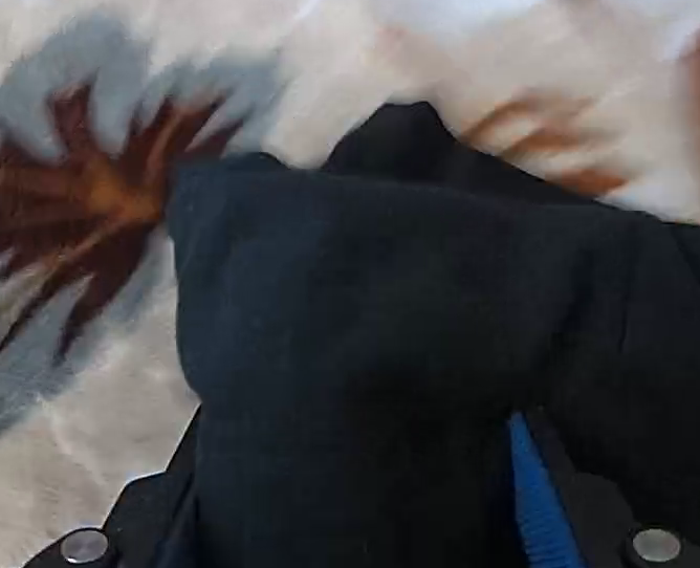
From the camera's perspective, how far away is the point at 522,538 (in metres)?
0.10

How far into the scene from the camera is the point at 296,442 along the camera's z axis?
0.10 m

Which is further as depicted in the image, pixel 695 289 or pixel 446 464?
pixel 695 289

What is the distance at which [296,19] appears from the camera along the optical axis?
8.11 inches

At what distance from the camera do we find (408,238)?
0.13 m

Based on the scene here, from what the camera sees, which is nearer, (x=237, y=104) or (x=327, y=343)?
(x=327, y=343)

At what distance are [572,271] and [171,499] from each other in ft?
0.30

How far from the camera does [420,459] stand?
103 mm

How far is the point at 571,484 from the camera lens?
0.294 ft

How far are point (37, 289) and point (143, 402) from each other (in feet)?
0.13

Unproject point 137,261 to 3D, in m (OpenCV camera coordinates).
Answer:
(-0.055, -0.005, 0.161)

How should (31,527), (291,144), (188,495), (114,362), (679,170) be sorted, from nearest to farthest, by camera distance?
1. (188,495)
2. (31,527)
3. (114,362)
4. (291,144)
5. (679,170)

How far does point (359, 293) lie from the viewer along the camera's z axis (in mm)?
117

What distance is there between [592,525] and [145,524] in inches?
2.43

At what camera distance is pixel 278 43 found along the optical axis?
0.658 feet

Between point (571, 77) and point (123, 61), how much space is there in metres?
0.16

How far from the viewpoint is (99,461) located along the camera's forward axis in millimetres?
138

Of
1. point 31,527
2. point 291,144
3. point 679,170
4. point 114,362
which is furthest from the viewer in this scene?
point 679,170

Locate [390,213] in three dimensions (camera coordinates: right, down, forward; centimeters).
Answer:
(0.8, -1.5, 13.2)

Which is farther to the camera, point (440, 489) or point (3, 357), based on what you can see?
point (3, 357)

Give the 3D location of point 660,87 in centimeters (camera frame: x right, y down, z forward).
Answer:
(13.4, -8.4, 24.7)

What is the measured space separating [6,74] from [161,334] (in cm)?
9.9
